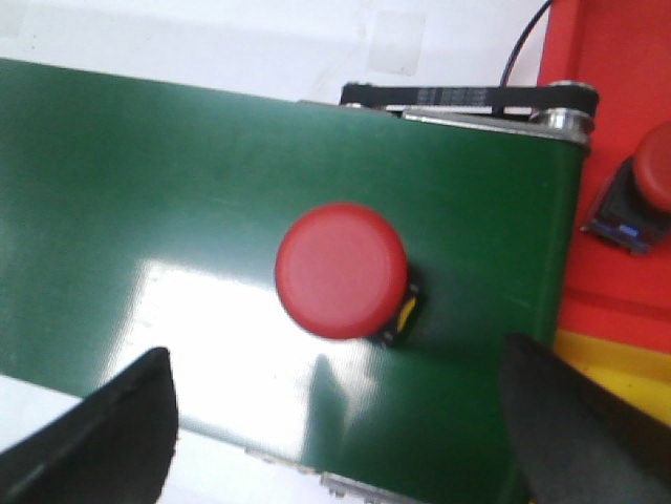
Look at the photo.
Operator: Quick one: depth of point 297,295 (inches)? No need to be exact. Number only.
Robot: 5
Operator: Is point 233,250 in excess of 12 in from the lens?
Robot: no
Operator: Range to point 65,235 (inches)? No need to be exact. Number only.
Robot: 10
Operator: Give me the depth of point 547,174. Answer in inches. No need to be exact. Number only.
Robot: 8
